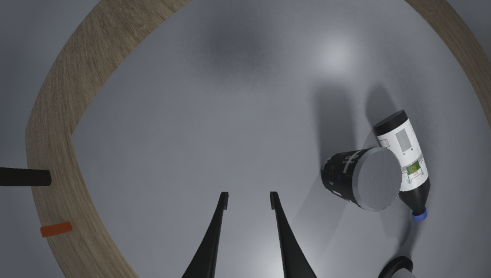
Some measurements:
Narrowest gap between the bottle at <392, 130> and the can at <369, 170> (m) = 0.048 m
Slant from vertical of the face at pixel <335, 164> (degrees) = 0 degrees
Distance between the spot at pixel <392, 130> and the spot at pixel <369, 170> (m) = 0.120 m
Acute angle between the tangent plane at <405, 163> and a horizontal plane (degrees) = 43 degrees
